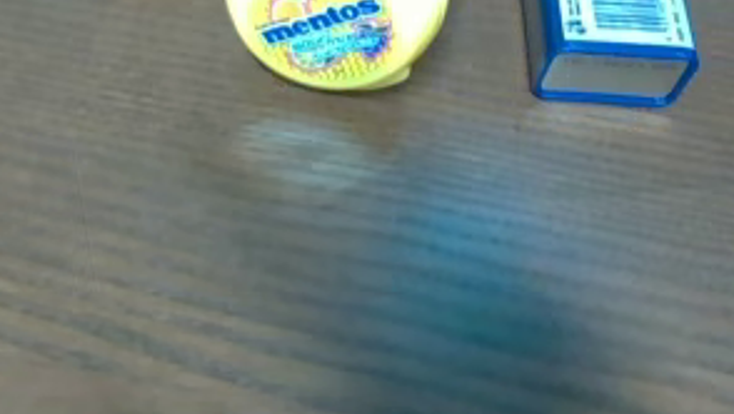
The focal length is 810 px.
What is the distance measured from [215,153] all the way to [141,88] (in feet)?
0.101

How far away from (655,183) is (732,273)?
30 mm

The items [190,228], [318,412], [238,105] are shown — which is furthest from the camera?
[238,105]

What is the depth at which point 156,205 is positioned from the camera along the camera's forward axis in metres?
0.205

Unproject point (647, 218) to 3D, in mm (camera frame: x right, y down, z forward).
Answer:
(72, 3, 225)

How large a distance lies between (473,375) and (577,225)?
0.053 m

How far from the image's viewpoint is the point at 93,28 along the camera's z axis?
23.4cm

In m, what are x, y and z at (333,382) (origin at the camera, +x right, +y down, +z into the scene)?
(-0.008, 0.041, 0.187)

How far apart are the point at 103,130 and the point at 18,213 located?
0.033 m

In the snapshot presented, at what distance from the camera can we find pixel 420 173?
0.223 metres

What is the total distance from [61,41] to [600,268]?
0.161 metres

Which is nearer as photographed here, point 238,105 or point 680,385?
point 680,385

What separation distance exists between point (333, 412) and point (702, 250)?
0.106m

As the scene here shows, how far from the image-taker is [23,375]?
6.95 inches

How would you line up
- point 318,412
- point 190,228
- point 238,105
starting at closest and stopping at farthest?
point 318,412 < point 190,228 < point 238,105

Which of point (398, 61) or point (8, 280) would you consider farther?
point (398, 61)

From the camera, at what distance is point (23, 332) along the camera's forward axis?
0.597ft

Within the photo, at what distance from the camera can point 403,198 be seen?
0.217m

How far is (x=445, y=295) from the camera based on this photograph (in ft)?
0.668

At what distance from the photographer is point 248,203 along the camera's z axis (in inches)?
8.26

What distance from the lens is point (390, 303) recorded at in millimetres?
201

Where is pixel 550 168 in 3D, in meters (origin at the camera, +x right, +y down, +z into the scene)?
(0.048, -0.010, 0.230)

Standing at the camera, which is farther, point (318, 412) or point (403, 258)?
point (403, 258)
